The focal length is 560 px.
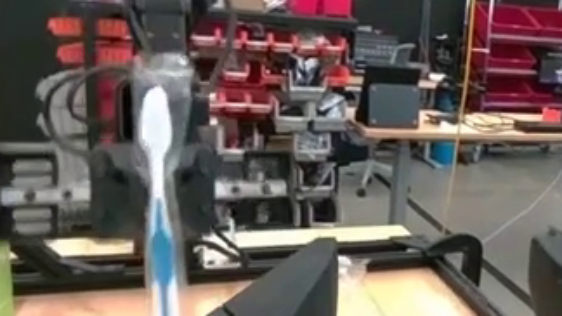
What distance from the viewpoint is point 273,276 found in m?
0.086

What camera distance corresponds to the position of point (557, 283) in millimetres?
86

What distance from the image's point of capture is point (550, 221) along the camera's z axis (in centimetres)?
338.8

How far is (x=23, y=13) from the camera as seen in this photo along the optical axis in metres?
3.955

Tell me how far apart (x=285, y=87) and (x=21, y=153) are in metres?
1.955

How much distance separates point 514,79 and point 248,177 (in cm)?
491.1

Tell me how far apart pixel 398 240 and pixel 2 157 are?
62.2 cm

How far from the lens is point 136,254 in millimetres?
814

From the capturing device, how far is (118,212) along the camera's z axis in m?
0.362

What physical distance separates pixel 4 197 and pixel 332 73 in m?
2.118

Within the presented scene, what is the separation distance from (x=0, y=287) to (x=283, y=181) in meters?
0.270

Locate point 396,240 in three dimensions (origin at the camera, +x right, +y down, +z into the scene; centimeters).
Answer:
(18.4, 13.0, 86.7)

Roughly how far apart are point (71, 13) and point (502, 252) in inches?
96.37

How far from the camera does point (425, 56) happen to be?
483.7 cm

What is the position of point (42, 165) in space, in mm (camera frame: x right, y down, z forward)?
(-147, 5, 383)

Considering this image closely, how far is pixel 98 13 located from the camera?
8.442 ft

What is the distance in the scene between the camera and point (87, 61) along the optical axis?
267.0 cm

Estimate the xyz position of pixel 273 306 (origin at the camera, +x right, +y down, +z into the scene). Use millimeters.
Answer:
(-1, 20, 75)
